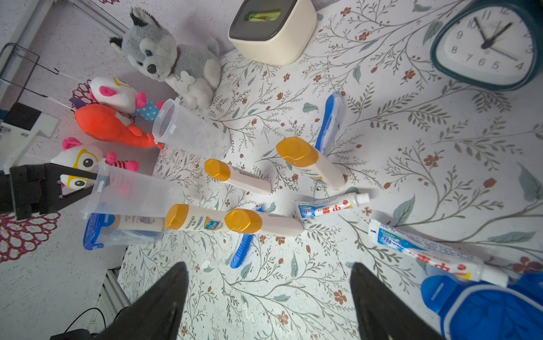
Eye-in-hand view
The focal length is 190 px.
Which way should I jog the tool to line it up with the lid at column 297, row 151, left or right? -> The lid at column 297, row 151 lies to the gripper's right.
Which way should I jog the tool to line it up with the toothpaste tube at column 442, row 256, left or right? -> The toothpaste tube at column 442, row 256 lies to the gripper's right.
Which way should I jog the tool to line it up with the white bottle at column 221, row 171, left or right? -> The white bottle at column 221, row 171 lies to the gripper's left.
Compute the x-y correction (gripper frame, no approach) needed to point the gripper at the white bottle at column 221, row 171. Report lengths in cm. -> The gripper should go 6.5cm left and 2.9cm down.
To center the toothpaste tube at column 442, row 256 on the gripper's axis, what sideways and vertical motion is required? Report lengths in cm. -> You'd move 16.1cm right and 6.2cm down.
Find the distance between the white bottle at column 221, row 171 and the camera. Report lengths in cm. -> The depth of the white bottle at column 221, row 171 is 24.9cm.
